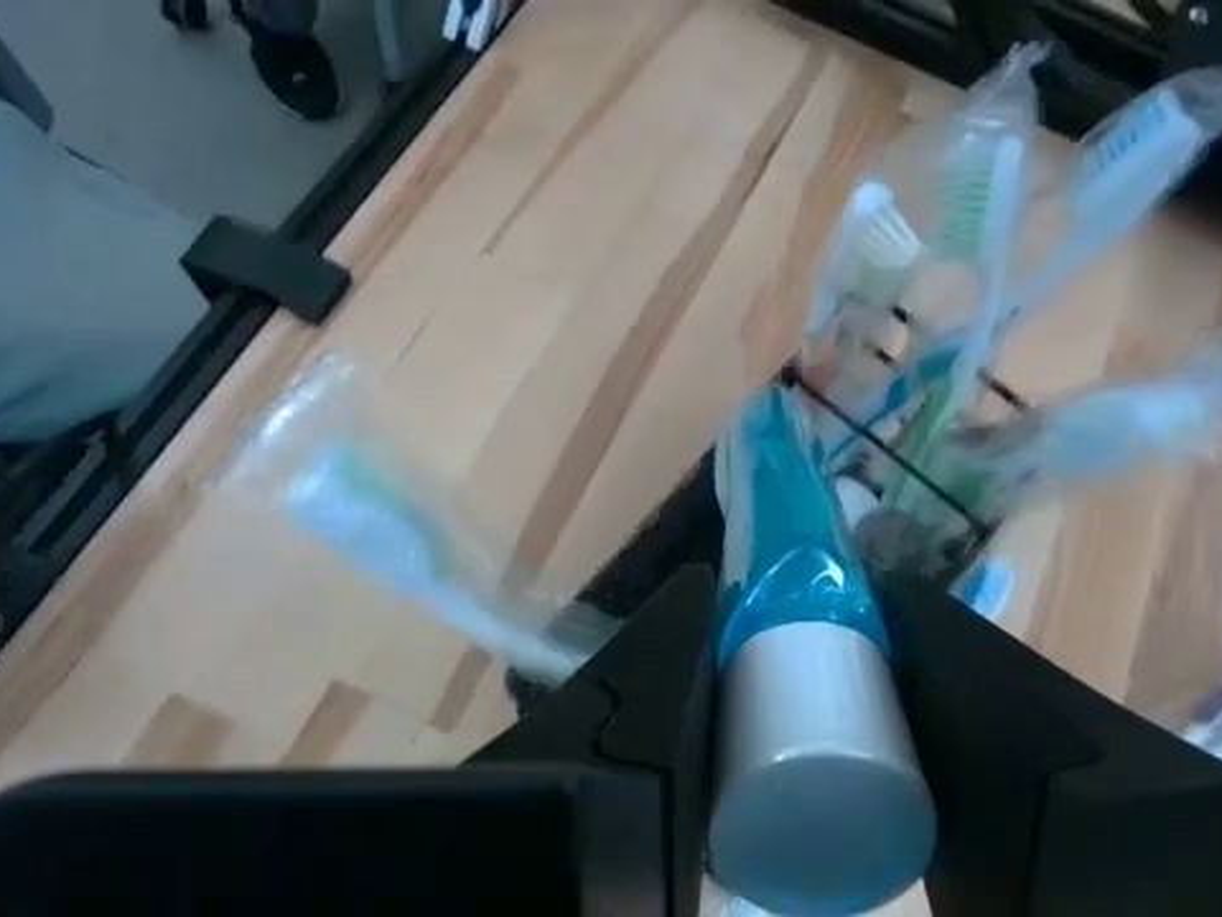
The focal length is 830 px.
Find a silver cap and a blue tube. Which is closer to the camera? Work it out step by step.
Silver cap: pixel (826, 813), depth: about 7.7 cm
Blue tube: pixel (790, 569), depth: about 10.2 cm
Compare the depths: 7.7 < 10.2
Closer to the camera: silver cap
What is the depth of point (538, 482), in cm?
31.3
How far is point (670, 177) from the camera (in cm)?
37.3
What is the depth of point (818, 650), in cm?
8.9
